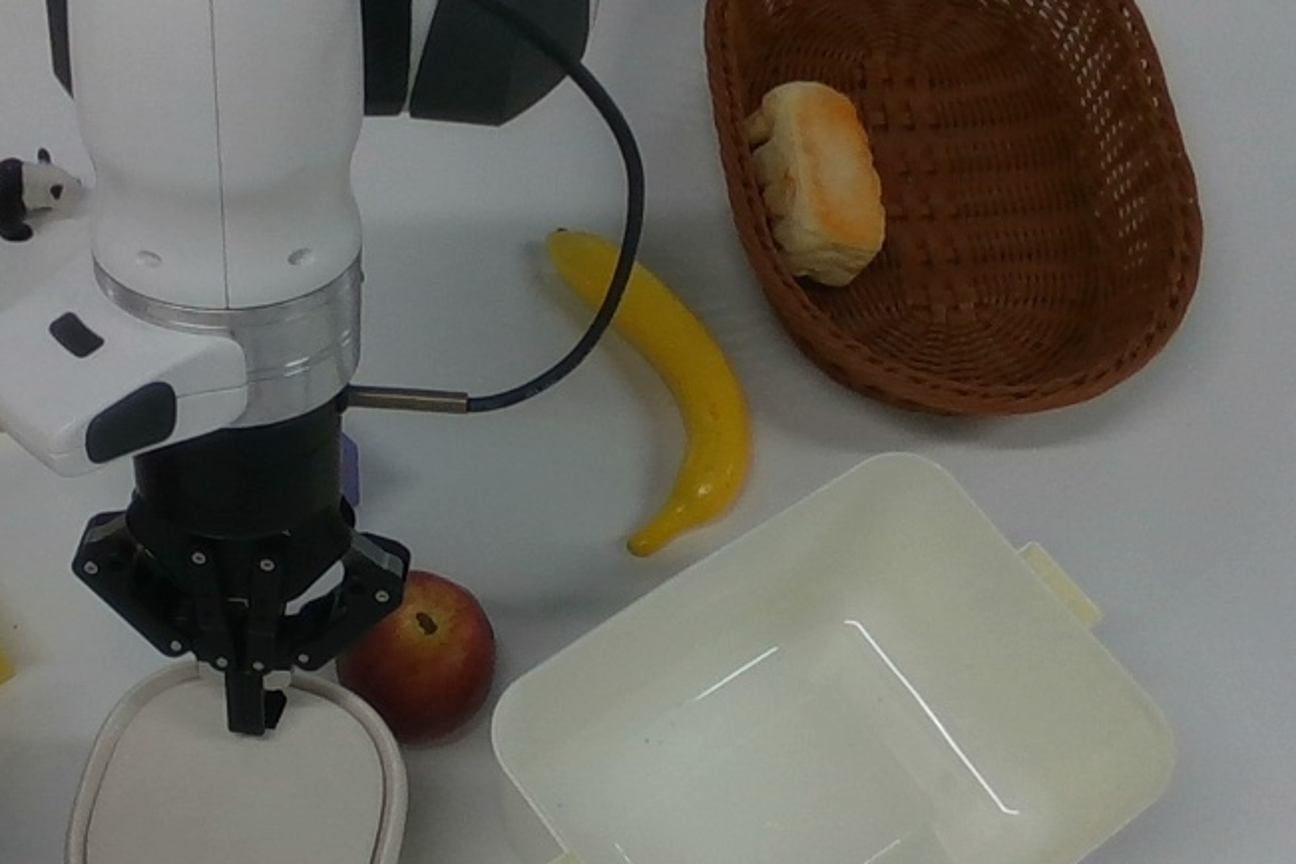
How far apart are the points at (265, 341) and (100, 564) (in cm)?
15.0
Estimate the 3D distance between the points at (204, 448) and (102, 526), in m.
0.102
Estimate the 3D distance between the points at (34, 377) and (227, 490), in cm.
8.1
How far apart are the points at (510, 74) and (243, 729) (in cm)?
28.4
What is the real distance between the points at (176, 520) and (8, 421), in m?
0.084
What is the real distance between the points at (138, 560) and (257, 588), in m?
0.051
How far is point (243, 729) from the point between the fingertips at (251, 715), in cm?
1.1
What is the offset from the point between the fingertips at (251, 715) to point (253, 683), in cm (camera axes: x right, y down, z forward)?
0.4, -1.5, -3.0
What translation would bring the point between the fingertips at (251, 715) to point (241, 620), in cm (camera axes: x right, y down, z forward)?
-0.1, -4.0, -2.6
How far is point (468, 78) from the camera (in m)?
0.590
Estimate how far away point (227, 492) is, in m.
0.599
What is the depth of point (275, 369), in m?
0.561
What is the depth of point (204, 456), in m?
0.589
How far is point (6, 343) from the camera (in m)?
0.560
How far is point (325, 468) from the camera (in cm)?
61.5
